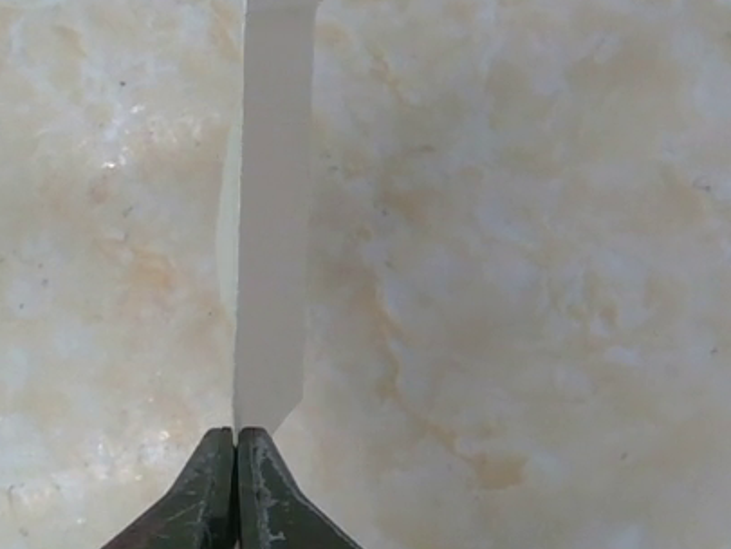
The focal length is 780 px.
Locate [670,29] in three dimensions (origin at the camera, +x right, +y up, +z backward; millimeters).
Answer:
(125, 101, -353)

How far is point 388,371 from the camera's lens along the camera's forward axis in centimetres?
31.2

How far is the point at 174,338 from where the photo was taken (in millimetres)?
312

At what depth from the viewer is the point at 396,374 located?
0.312 metres

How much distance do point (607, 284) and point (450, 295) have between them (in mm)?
61

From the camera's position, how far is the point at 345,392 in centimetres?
30.9

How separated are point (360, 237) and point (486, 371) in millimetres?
74

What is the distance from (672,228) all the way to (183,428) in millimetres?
210

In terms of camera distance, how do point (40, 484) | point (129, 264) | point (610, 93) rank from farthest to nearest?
point (610, 93), point (129, 264), point (40, 484)

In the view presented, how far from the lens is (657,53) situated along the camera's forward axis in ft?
1.148

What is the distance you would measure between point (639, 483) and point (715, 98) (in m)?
0.160

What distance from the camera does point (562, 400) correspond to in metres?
0.311

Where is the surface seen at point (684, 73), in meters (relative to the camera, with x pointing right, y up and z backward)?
(0.129, 0.082, -0.348)

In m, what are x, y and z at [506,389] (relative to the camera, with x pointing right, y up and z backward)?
(0.054, -0.045, -0.312)

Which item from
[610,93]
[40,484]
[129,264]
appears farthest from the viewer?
[610,93]

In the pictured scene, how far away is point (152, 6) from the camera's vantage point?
0.351 m

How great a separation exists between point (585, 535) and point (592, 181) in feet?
0.459

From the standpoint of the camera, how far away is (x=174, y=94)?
340 mm

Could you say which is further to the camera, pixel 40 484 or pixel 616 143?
pixel 616 143

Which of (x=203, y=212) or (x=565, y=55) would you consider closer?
(x=203, y=212)

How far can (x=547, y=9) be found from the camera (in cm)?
35.4

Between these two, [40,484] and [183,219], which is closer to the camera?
[40,484]

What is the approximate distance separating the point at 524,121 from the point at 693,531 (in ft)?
0.567
